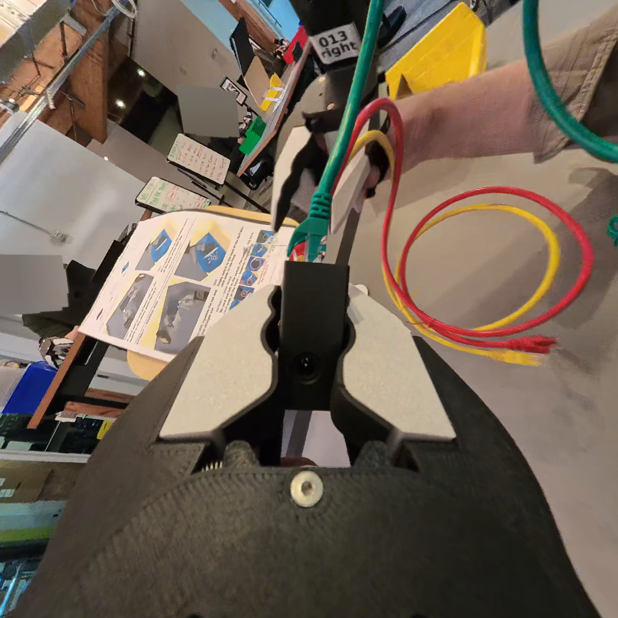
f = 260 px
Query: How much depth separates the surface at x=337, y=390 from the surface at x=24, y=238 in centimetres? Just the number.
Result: 320.6
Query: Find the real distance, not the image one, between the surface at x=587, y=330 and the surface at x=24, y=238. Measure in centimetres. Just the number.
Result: 499.8
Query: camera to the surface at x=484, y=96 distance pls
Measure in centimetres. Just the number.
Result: 23.8
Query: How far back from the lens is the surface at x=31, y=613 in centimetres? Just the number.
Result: 3.9
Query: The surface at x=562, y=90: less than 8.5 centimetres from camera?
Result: no
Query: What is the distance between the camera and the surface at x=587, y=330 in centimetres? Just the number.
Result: 25.7
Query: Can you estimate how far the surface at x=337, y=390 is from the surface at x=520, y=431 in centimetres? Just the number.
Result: 30.2
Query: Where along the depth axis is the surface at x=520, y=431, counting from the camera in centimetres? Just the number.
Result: 26.5
